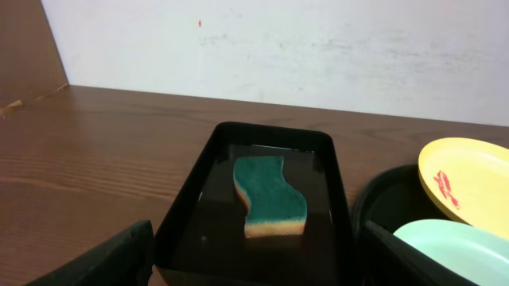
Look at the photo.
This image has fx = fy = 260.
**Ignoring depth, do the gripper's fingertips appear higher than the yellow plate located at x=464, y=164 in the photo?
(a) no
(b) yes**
a

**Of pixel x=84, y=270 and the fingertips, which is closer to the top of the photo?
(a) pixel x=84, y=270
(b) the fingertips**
b

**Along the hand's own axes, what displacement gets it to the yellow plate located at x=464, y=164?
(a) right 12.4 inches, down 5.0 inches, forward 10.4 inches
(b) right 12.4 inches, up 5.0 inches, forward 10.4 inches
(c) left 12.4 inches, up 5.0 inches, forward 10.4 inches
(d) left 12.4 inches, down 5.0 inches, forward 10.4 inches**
a

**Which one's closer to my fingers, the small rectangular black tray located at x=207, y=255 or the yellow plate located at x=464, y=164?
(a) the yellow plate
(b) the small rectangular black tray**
b

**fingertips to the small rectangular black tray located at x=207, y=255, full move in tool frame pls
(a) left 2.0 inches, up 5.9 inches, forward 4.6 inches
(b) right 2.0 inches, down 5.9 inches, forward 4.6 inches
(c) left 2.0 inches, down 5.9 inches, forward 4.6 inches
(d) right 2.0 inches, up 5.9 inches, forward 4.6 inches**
c

